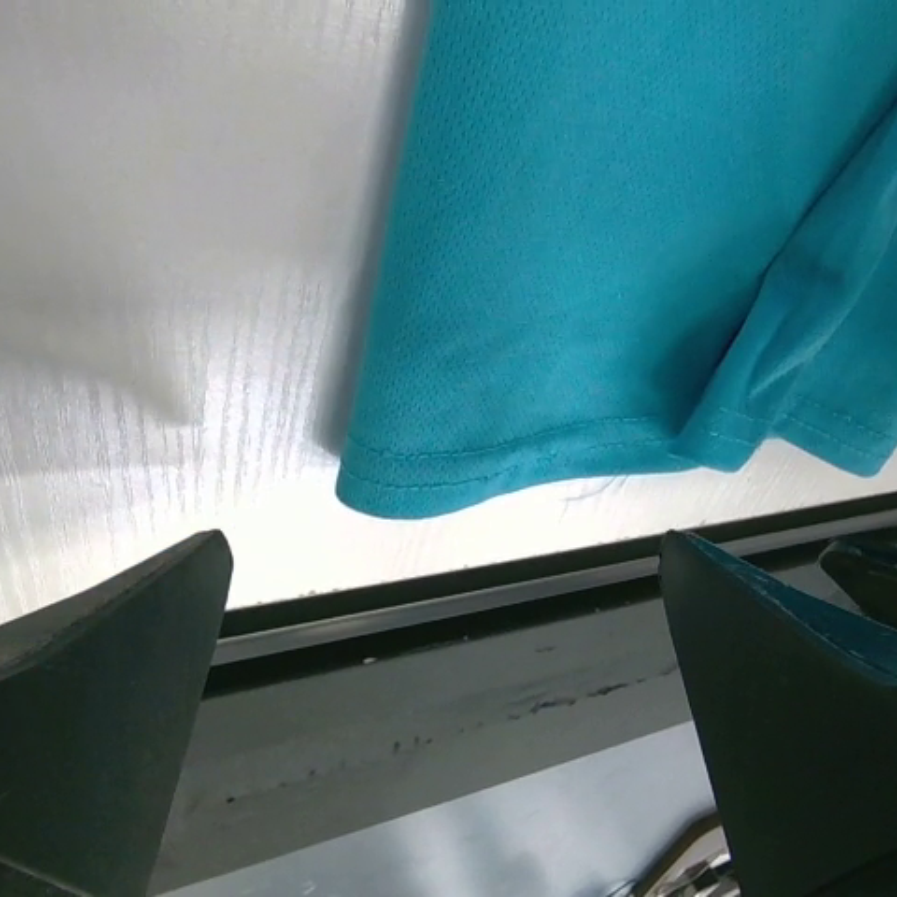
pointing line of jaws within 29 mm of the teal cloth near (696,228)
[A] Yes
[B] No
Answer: [B]
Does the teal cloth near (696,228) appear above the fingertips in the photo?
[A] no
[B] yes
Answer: [B]
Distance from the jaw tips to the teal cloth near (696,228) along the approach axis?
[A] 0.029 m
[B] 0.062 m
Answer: [B]
